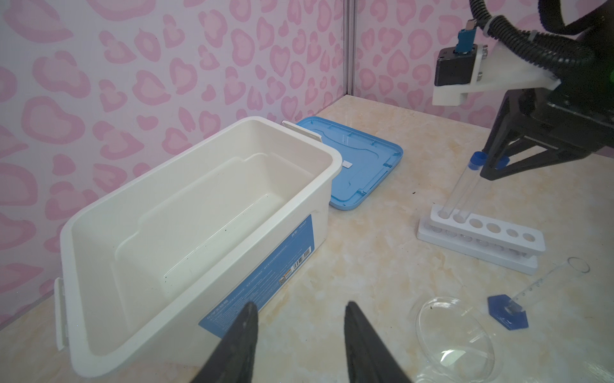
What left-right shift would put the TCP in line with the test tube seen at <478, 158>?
Looks like 228 millimeters right.

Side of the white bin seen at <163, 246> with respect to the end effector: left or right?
The answer is left.

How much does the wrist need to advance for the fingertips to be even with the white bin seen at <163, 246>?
About 243 millimeters.

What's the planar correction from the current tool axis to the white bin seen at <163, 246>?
It's 238 millimeters left and 167 millimeters down in the gripper's frame.

